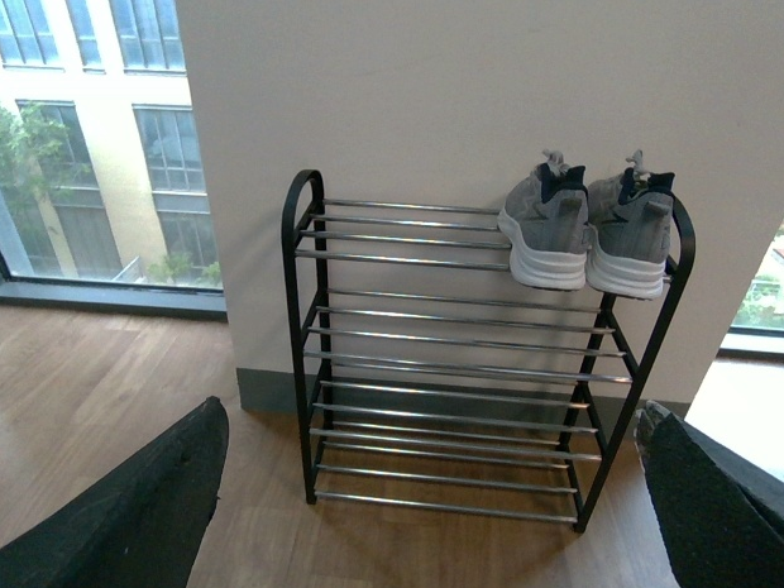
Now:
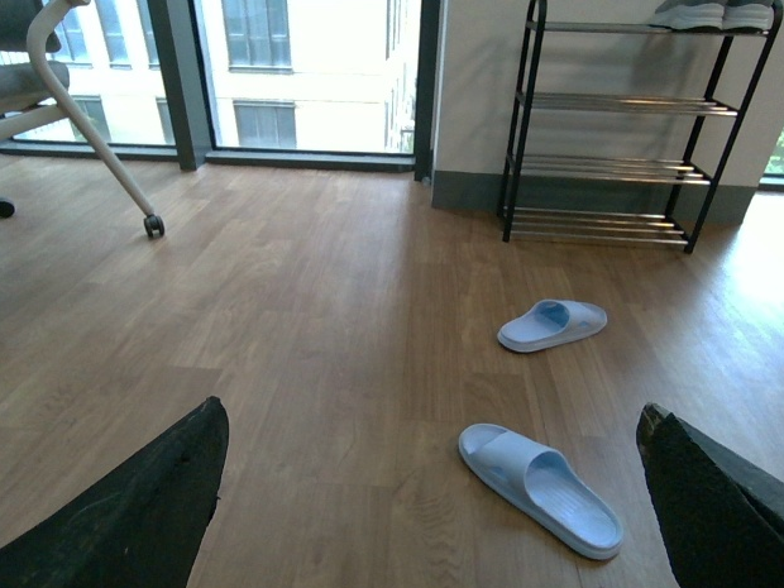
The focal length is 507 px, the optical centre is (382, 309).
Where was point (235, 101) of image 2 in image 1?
hidden
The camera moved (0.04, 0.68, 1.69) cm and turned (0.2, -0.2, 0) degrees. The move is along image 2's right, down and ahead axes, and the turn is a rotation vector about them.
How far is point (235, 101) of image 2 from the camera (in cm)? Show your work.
Match in image 1: hidden, so can't triangulate
Depth ≈ 185.2 cm
